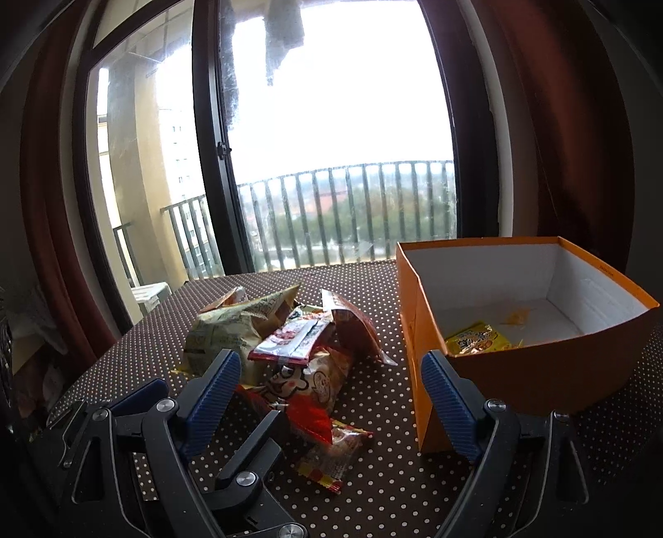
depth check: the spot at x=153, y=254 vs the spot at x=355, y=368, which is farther The spot at x=153, y=254.
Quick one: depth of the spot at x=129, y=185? About 70.8 in.
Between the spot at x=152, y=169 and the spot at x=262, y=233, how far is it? About 75.9 in.
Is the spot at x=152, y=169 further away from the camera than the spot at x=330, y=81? Yes.
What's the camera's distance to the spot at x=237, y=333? About 9.6 in.
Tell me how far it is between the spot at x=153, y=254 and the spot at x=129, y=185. About 29.9 in.
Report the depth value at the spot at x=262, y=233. About 31.3 in.
